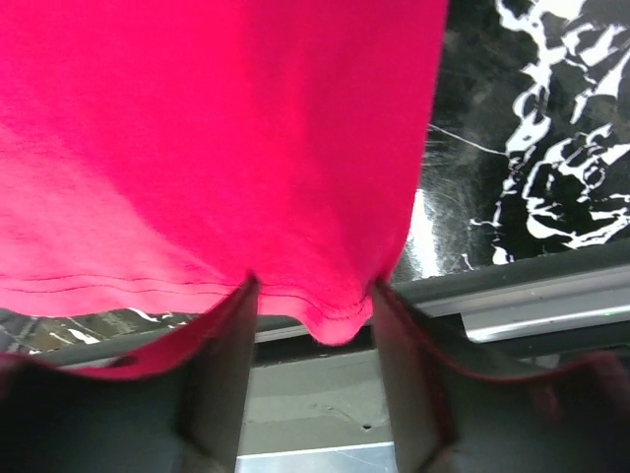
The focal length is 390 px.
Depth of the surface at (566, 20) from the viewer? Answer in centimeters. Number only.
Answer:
8.6
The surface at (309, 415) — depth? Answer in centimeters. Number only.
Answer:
23.8
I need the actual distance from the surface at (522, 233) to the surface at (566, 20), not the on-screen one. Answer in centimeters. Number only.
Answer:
6.7
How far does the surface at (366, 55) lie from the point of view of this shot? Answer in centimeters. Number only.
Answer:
8.7
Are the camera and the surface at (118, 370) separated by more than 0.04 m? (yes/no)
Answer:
Yes.
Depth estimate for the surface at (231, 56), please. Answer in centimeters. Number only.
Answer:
8.8
